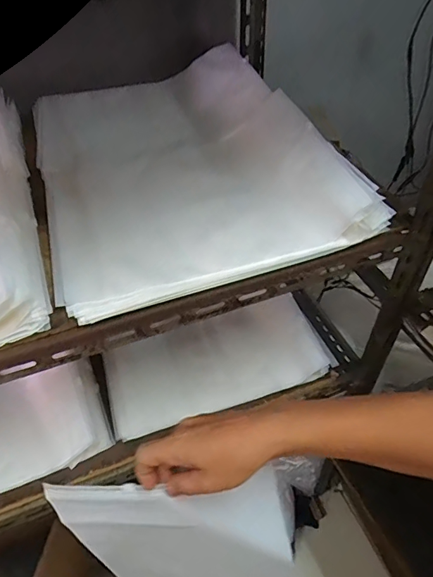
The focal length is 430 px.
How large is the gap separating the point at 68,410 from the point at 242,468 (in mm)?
395

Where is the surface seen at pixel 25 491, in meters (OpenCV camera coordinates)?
(-0.275, 0.292, 0.624)

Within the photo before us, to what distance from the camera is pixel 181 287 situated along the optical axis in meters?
0.450

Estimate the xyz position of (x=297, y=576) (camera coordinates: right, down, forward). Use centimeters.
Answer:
(20.4, 72.2, 108.7)

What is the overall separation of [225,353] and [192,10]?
0.687m

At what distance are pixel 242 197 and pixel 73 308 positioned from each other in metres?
0.233

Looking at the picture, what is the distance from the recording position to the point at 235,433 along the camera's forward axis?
38.7 centimetres

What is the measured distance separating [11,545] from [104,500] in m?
0.989

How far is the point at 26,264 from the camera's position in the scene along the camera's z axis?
1.408ft

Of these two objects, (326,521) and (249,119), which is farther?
(326,521)

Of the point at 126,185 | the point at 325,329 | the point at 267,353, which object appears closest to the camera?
the point at 126,185

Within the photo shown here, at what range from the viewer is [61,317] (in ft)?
1.389

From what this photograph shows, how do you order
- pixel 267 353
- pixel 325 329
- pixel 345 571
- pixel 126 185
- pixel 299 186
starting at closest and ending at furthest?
pixel 299 186 < pixel 126 185 < pixel 267 353 < pixel 325 329 < pixel 345 571

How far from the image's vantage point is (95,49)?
956mm

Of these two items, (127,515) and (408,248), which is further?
(408,248)

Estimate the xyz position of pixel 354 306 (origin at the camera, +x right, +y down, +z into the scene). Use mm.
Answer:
(368, 48, 1159)

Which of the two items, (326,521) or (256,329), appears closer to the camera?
(256,329)

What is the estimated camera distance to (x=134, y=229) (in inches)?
20.72

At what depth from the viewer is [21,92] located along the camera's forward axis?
3.261 feet

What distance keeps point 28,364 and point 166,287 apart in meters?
0.155

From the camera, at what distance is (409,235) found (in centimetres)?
51.2

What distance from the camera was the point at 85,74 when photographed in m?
0.992

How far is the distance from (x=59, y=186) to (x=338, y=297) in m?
0.817
